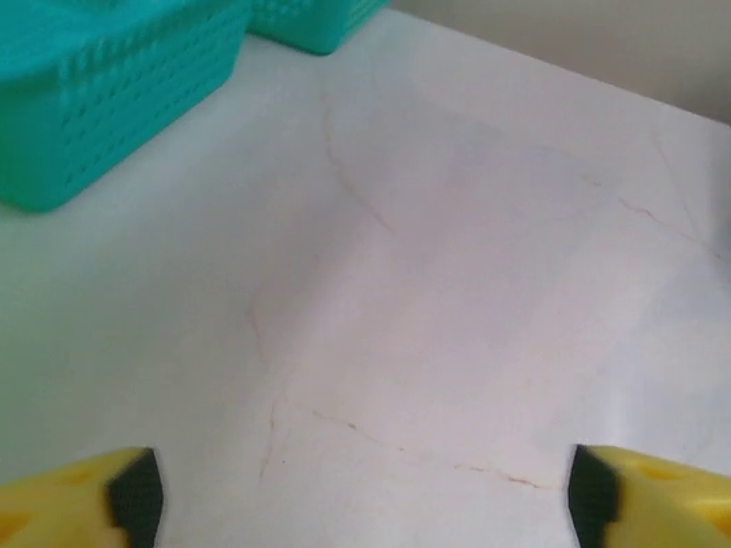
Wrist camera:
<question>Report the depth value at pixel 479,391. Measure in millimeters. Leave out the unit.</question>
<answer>257</answer>
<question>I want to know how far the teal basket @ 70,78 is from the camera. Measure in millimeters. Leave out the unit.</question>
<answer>226</answer>
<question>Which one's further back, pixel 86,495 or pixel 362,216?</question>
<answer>pixel 362,216</answer>
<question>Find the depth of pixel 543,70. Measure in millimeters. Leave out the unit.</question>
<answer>510</answer>
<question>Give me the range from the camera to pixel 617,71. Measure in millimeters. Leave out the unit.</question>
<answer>571</answer>
